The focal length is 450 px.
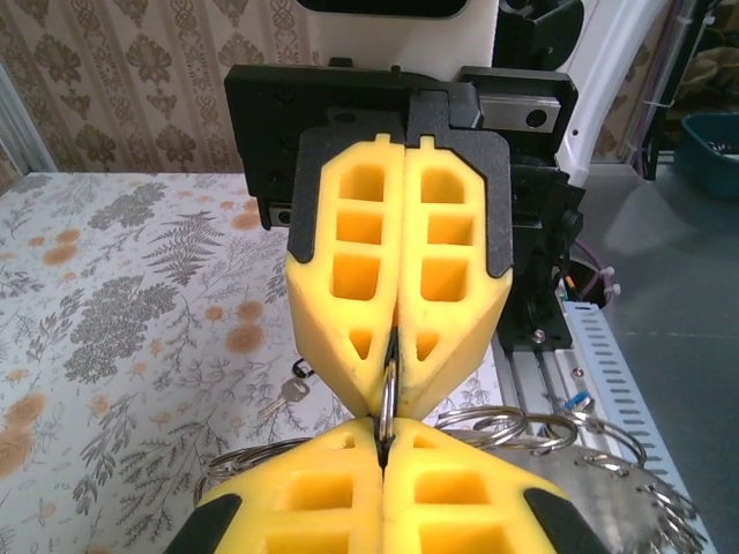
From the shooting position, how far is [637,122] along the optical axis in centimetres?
69.3

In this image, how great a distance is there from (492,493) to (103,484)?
398 millimetres

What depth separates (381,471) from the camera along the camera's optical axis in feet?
0.23

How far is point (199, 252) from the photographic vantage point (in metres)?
0.58

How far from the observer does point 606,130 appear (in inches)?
28.33

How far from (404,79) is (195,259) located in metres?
0.50

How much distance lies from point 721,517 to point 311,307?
40.6 centimetres

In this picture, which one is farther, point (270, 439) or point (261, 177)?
point (270, 439)

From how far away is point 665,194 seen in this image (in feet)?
2.19

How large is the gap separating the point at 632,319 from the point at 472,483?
490 mm

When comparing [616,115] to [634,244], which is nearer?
[634,244]

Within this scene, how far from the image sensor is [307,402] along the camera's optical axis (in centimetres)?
41.3

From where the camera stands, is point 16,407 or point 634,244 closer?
point 16,407

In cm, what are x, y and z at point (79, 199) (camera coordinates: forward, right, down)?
(67.5, -44.6, -11.9)

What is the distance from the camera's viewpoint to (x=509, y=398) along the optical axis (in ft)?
1.36

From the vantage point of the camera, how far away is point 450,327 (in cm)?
9.4

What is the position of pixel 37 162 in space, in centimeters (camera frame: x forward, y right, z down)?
(77.0, -58.1, -20.0)

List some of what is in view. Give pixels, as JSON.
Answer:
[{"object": "ring", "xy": [389, 391]}]
